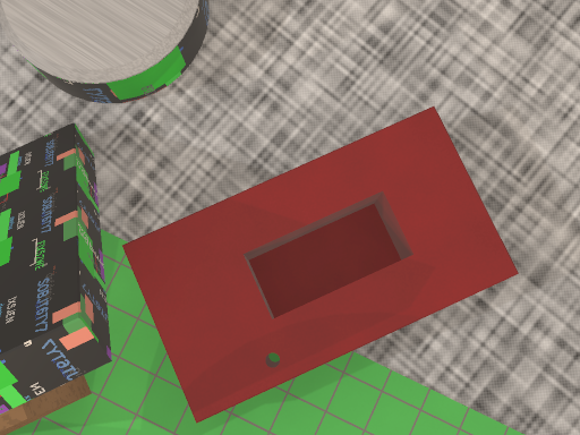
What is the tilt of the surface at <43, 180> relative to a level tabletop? 48°
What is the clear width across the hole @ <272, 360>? 5 mm
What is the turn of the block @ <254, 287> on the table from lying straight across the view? 24°
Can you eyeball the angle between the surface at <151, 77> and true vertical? 0°
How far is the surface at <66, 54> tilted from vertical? 90°
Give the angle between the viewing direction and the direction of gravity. 8°
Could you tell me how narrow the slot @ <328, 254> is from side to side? 27 mm
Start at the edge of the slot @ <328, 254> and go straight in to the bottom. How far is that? 29 mm
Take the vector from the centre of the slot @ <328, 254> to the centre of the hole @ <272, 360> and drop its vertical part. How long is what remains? 45 mm
